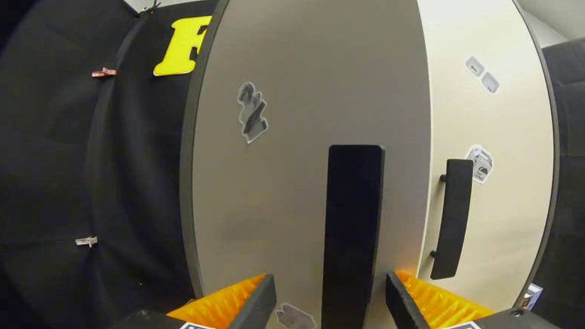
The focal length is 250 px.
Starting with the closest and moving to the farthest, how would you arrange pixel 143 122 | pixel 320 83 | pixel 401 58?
pixel 401 58 < pixel 320 83 < pixel 143 122

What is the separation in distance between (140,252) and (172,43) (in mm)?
878

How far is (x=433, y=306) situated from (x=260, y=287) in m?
0.10

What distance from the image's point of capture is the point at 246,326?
0.09 meters

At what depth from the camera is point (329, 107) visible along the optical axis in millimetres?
160

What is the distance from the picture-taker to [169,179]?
72.4cm

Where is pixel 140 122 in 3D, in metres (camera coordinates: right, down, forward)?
(-0.538, -0.163, 0.708)

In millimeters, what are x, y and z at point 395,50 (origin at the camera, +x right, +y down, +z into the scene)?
(64, -85, 130)

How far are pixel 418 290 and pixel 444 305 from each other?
0.02 m

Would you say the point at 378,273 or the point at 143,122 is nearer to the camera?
the point at 378,273

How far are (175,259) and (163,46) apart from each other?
87.8cm

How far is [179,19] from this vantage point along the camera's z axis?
28.35 inches

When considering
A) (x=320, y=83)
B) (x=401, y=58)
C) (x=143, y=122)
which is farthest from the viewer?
(x=143, y=122)

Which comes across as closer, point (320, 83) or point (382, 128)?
point (382, 128)

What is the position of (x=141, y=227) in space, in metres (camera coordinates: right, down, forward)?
(-0.553, 0.247, 0.713)

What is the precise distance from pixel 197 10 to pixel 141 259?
43.35 inches

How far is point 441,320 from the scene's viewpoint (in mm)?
69

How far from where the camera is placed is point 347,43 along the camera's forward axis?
0.15 meters

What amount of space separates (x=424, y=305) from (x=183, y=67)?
0.91 metres

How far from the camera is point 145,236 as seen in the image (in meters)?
0.72

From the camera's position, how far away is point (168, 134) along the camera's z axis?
0.72m

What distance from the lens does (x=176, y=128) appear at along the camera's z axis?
0.72 meters
